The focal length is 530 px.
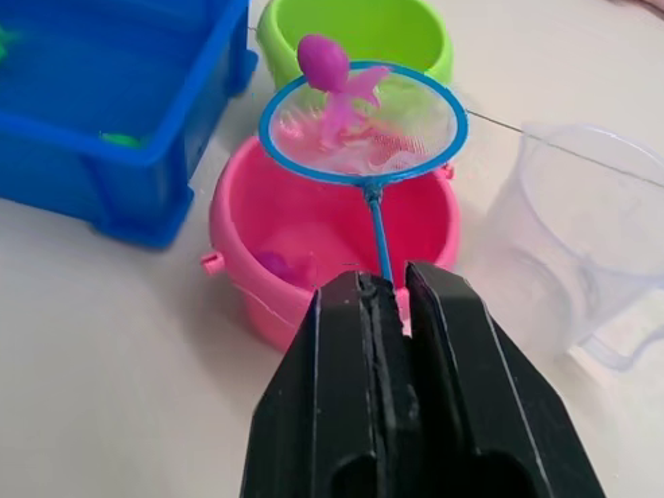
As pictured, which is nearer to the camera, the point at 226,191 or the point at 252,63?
the point at 226,191

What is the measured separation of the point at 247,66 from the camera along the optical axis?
1.161ft

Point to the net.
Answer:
(362, 127)

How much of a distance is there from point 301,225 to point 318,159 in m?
0.096

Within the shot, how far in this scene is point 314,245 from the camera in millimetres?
288

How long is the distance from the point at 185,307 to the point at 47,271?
75 mm

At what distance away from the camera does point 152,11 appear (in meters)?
0.358

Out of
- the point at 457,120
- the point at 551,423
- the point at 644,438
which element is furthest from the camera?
the point at 644,438

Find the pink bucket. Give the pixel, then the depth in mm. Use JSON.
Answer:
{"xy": [333, 237], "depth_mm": 291}

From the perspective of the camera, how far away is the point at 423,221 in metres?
0.244

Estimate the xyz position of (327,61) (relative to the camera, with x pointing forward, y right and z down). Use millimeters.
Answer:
(204, -2, -73)

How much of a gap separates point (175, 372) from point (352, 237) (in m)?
0.113

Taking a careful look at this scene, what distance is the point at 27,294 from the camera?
27.7 cm

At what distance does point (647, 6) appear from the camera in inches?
20.92

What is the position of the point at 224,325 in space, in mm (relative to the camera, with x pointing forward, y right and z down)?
(279, -56, 40)

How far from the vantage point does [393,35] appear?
0.324 metres

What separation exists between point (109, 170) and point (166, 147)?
29 millimetres

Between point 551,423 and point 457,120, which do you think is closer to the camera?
point 551,423

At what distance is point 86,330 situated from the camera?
0.271 metres
